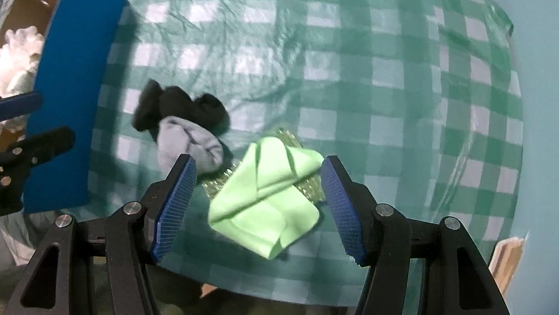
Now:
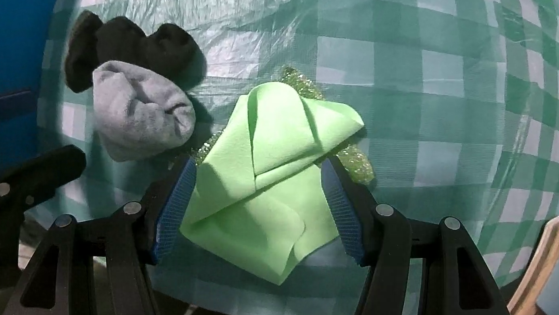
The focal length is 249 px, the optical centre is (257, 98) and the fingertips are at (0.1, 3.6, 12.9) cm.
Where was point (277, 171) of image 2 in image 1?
[270, 188]
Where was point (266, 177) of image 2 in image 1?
[263, 191]
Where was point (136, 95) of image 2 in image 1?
[189, 140]
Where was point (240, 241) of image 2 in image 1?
[245, 231]
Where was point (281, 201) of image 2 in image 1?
[273, 206]
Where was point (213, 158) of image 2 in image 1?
[233, 179]
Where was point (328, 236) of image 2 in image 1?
[302, 232]
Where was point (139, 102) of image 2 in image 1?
[191, 144]
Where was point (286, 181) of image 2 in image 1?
[276, 194]
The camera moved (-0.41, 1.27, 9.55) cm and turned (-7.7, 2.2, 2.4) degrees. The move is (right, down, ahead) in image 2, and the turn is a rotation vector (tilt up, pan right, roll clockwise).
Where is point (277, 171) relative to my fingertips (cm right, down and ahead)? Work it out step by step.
Same point in image 1: (270, 188)
Lens distortion: too large to triangulate
Estimated depth ≈ 12.3 cm
Right of the camera = (x − centre x) × depth / focal length = (277 − 257) × 12.3 / 249 = 1.0 cm
Down from the camera = (y − centre y) × depth / focal length = (171 − 98) × 12.3 / 249 = 3.6 cm
From the fingertips = (right, down, depth) − fingertips = (1.0, 3.6, 12.3) − (0.1, 3.6, 12.9) = (0.9, 0.0, -0.6) cm
Would closing now pinch that exact spot? yes
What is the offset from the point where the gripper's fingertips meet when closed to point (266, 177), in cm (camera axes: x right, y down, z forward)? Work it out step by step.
Same point in image 1: (263, 191)
Lens distortion: too large to triangulate
Estimated depth ≈ 12.4 cm
Right of the camera ≈ 0.4 cm
Down from the camera ≈ 4.1 cm
From the fingertips = (right, down, depth) − fingertips = (0.4, 4.1, 12.4) − (0.1, 3.6, 12.9) = (0.3, 0.5, -0.5) cm
Would closing now pinch that exact spot? yes
